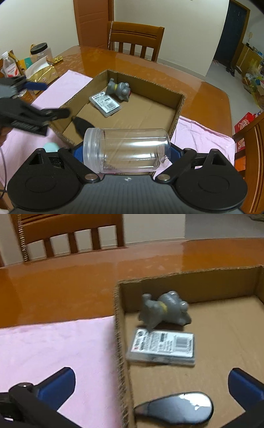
What distance separates the desk @ (60, 282) from point (87, 262), in inches? Roughly is fine. Number only. Answer: 4
Taking point (125, 333) as the closer one, how much farther is point (187, 242), in inches? Roughly is fine. Number only. Answer: 10
From this vantage point, how far off is the desk @ (60, 282), in inches? Roughly is fine. Number only. Answer: 19
Distance from camera to point (87, 262): does it exceed 40 inches? Reply YES or NO. Answer: NO
Is point (92, 226) in front of point (6, 290), as seen from the camera? Reply YES or NO. Answer: NO
Estimate the camera's range to point (30, 224). Answer in inches. Roughly is fine. Number only. Answer: 27
What's the depth to point (176, 407), in inches? Roughly is fine. Number only. Answer: 10
